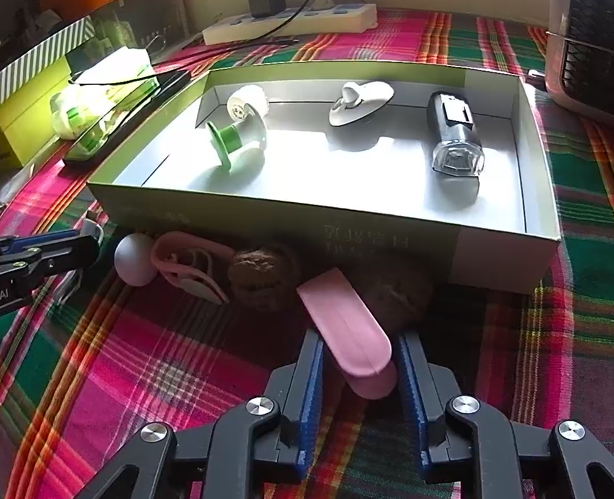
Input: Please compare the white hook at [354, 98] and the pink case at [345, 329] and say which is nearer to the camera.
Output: The pink case.
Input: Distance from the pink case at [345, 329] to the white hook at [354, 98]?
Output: 15.4cm.
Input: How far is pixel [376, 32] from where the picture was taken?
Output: 36.9cm.
